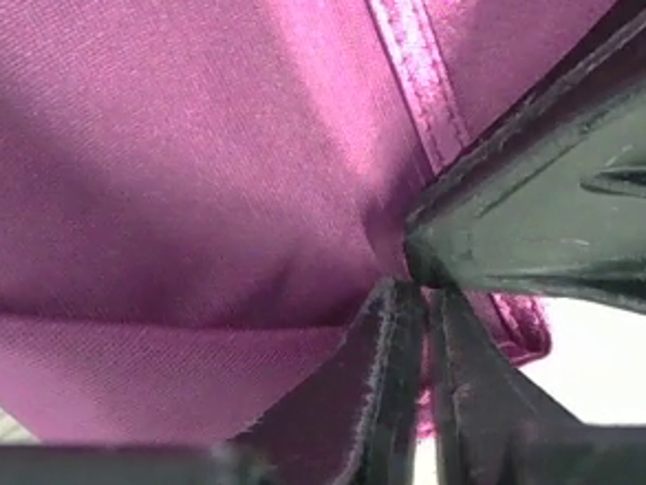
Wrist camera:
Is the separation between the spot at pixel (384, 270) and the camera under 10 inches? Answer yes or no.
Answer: yes
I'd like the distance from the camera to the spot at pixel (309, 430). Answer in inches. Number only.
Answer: 3.5
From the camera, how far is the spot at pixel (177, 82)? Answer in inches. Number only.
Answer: 4.9
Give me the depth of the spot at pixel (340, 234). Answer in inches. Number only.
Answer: 5.7
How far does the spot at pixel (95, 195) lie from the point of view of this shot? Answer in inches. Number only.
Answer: 5.1
